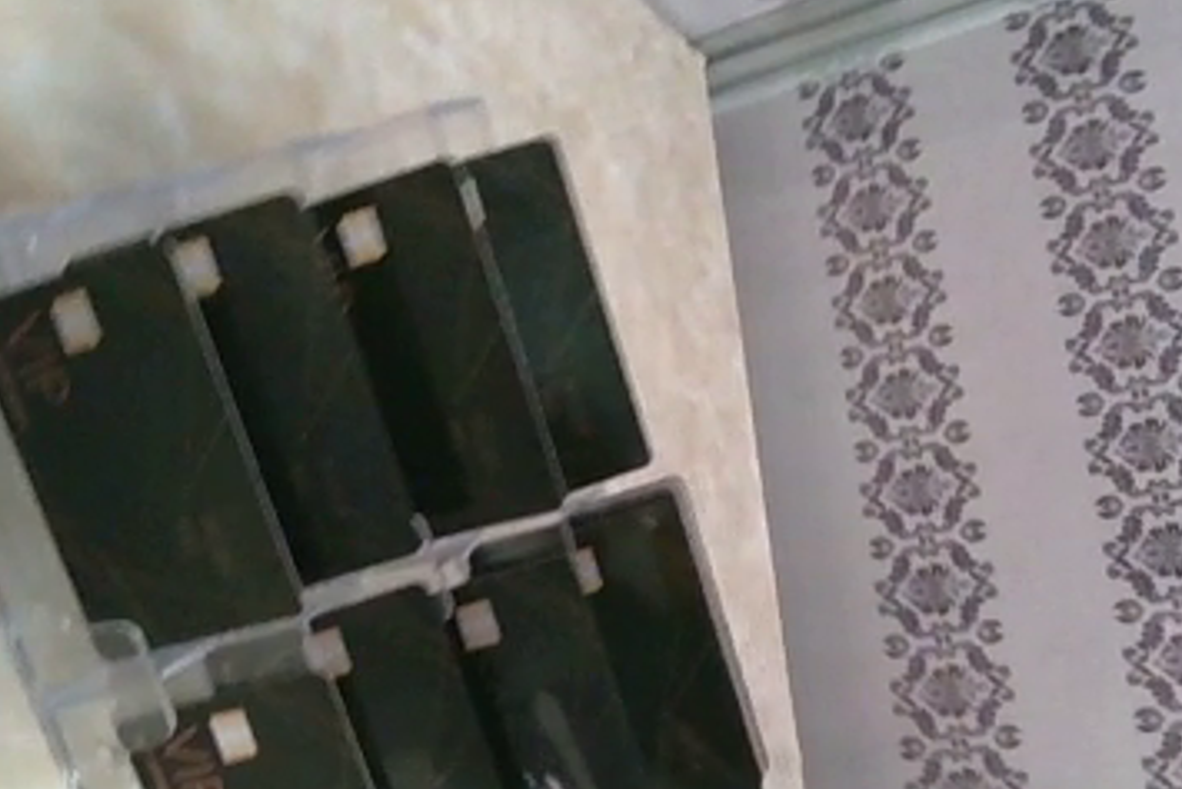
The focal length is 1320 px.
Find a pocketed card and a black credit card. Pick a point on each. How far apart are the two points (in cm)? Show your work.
Pocketed card: pixel (94, 354), depth ≈ 28.0 cm
Black credit card: pixel (414, 264), depth ≈ 30.3 cm
Offset across the image ≈ 6.9 cm
Depth offset = 30.3 - 28.0 = 2.3 cm
Distance = √(offset across the image² + depth offset²) = √(6.9² + 2.3²) = 7.3 cm
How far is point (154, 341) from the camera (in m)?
0.278
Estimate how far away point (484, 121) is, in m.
0.513
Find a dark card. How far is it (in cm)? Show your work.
Location: (258, 271)
Edges: (231, 215), (372, 560)
Apparent span = √((372 - 231)² + (560 - 215)²) = 373 px
Actual span ≈ 8.1 cm
Depth = focal length × actual span / apparent span = 1320 × 8.1 / 373 = 28.7 cm
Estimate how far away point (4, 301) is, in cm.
28.0
